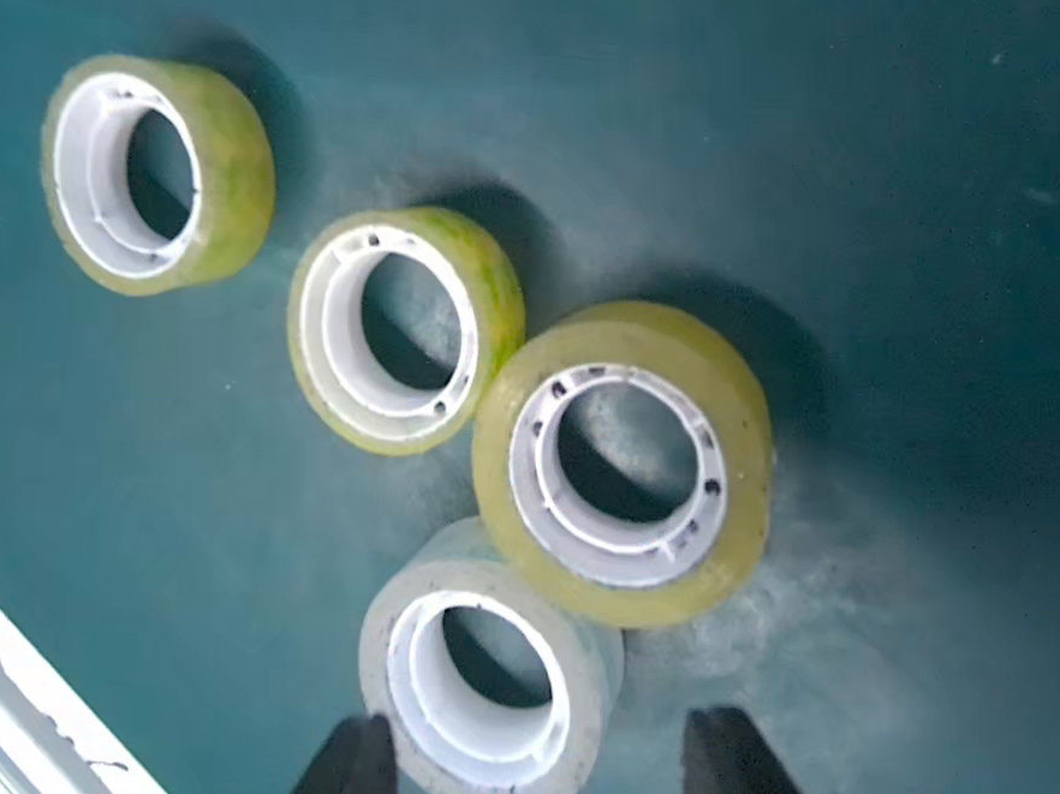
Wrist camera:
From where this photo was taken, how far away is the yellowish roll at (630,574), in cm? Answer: 13.5 cm
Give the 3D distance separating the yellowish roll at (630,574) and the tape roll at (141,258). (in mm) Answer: 109 mm
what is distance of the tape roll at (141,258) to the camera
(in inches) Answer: 6.3 in
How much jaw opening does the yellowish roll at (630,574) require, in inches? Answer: 1.9 in
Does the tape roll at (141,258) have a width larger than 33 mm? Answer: Yes
